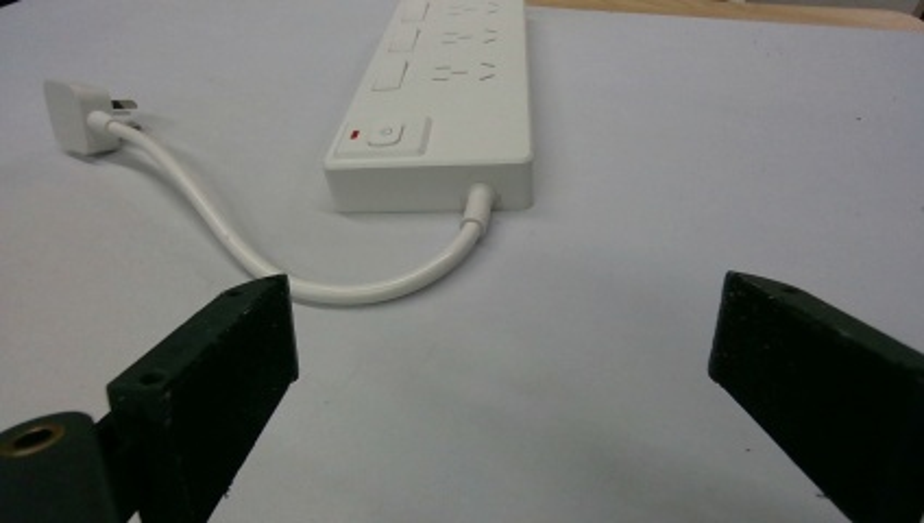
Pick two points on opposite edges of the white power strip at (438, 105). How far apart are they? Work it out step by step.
Actual size ≈ 8.3 cm
Edges: (351, 105), (528, 105)
Apparent size = 528 − 351 = 177 px
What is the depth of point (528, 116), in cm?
20.4
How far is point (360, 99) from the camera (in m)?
0.228
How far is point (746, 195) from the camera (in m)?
0.192
